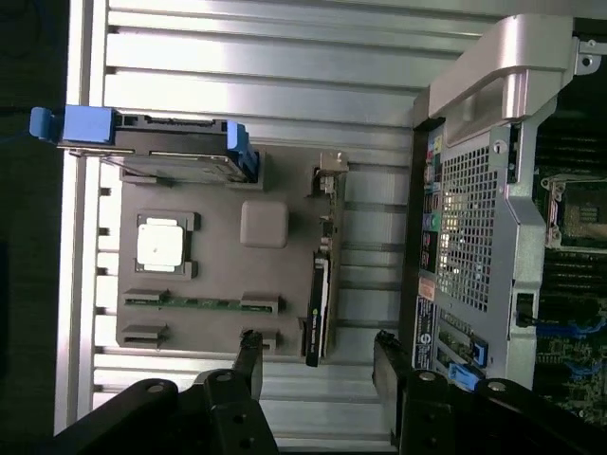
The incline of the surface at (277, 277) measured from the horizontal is 1 degree.
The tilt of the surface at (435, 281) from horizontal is 89 degrees.
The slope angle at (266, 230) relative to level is 0 degrees.
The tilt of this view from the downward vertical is 2 degrees.
